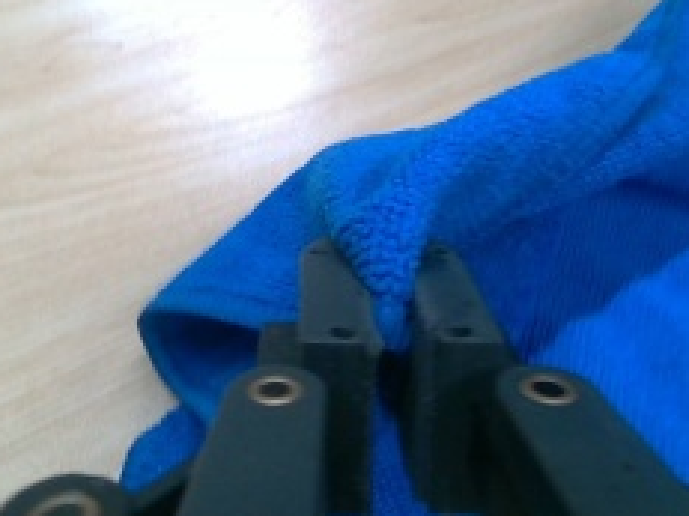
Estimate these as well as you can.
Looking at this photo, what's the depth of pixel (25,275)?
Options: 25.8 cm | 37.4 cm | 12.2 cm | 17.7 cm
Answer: 17.7 cm
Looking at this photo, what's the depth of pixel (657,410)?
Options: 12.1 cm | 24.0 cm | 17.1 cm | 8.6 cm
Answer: 17.1 cm
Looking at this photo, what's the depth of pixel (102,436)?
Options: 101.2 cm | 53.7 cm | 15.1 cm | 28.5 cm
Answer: 15.1 cm
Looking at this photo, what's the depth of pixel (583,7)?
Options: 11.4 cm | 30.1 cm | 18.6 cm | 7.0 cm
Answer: 30.1 cm
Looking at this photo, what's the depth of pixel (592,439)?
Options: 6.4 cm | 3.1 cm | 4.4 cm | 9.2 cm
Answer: 6.4 cm
